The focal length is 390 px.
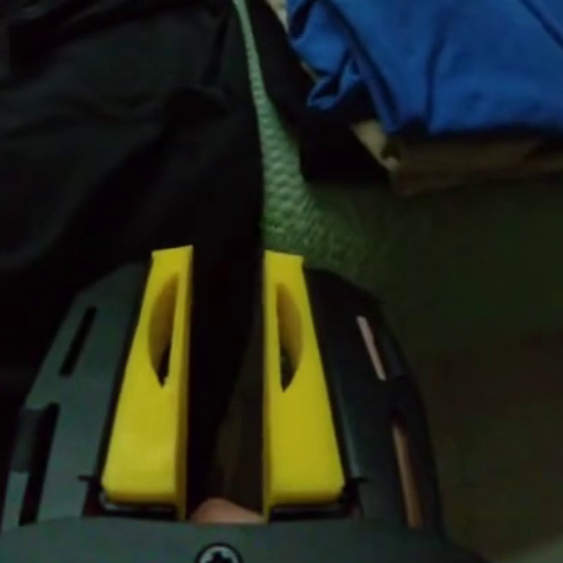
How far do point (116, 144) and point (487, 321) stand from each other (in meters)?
0.272

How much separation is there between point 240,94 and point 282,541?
24.5 cm

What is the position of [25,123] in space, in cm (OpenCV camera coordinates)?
(-18.2, -11.4, 22.9)

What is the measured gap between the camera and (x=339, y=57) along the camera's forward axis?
0.184 metres

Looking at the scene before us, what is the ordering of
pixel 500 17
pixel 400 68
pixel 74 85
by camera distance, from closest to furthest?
1. pixel 400 68
2. pixel 500 17
3. pixel 74 85

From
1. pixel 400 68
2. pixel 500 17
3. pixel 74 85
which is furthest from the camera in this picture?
pixel 74 85

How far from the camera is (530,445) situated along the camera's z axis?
66.5 centimetres

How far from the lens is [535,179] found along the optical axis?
0.223 meters

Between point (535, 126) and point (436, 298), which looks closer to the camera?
point (535, 126)

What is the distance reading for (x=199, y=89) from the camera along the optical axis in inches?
9.17

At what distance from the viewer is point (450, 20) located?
0.189m

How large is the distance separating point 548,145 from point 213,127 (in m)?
0.203

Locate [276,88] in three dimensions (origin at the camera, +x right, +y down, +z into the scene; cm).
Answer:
(-0.1, -11.9, 22.6)

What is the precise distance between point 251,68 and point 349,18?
0.087 m

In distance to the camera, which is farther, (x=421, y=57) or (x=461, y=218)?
(x=461, y=218)

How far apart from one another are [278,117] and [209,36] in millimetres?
91

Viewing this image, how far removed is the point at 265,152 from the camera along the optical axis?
0.225 meters

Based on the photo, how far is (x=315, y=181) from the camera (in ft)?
0.725

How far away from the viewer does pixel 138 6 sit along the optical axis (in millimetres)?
258

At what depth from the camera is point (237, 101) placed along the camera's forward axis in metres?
0.233

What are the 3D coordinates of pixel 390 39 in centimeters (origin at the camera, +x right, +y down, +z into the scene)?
(5.9, -12.2, 17.5)

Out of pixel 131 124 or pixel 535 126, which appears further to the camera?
pixel 131 124
